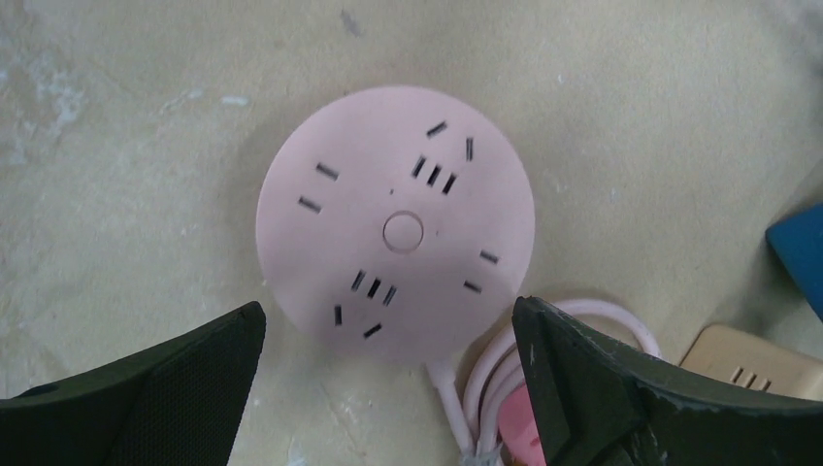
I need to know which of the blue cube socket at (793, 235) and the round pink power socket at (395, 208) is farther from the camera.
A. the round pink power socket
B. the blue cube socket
B. the blue cube socket

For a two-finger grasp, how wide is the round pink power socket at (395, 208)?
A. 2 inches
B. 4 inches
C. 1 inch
B. 4 inches

